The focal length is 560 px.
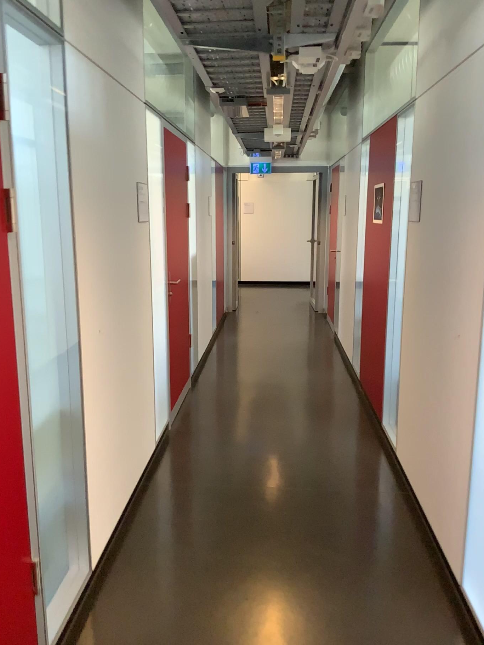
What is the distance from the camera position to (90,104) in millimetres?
2197

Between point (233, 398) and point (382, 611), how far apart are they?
102 inches

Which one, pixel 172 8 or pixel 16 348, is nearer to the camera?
pixel 16 348

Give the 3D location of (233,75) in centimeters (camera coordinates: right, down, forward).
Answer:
(-5, -144, 323)

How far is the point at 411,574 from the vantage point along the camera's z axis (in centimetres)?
248

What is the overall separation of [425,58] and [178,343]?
2.59 metres

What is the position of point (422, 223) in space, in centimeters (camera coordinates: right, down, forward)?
(92, -50, 286)

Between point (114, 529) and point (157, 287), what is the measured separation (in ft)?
4.63

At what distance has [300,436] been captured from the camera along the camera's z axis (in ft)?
13.1

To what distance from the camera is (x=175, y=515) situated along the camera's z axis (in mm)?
2938

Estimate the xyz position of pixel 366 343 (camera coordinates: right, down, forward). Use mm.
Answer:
(978, 162, 4426)

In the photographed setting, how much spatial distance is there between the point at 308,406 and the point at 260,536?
1.89 m

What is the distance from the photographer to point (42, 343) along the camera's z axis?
2118 millimetres

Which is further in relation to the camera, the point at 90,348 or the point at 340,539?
the point at 340,539

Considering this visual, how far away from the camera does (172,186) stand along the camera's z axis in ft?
13.3

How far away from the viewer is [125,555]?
2.59 meters

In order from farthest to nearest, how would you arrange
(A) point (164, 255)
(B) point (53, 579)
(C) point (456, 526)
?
(A) point (164, 255) > (C) point (456, 526) > (B) point (53, 579)

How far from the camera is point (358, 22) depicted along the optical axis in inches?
88.4

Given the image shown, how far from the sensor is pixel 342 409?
4.51 metres

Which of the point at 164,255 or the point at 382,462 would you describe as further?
the point at 164,255

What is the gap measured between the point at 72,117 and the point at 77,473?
1.37 meters

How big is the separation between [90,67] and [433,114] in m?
1.56

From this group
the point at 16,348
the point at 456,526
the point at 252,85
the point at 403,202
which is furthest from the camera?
the point at 252,85
